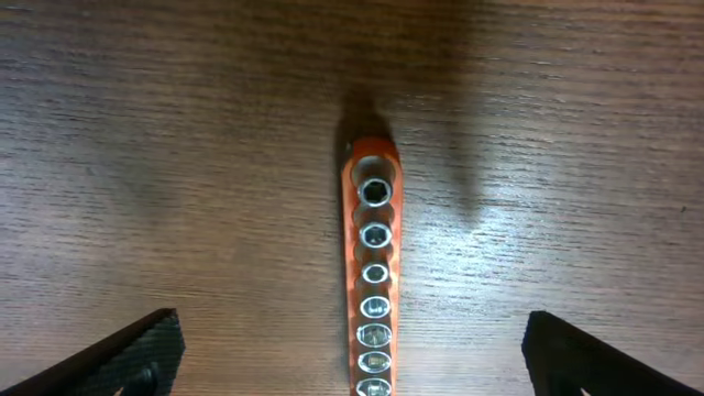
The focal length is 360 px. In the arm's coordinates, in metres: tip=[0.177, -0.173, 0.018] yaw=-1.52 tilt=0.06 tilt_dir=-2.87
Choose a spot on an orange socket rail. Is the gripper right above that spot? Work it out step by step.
Orange socket rail: pixel (374, 274)
Where the gripper would land: (347, 287)
Error right in the picture ≈ 0.008 m
Error up in the picture ≈ 0.008 m
Picture right, in the arm's axes = (cos(yaw), sin(yaw)) = (cos(-1.52), sin(-1.52)) = (0.051, -0.999)
Picture up, in the arm's axes = (-sin(yaw), cos(yaw)) = (0.999, 0.051)
Move = error right × picture right + error up × picture up = 0.008 × (0.051, -0.999) + 0.008 × (0.999, 0.051) = (0.008, -0.008) m
Goal = tip + move = (0.177, -0.173) + (0.008, -0.008) = (0.185, -0.181) m
Length of the move = √(0.008² + (-0.008)²) = 0.011 m
Lined up (within 0.02 m)? 0.011 < 0.02, so yes
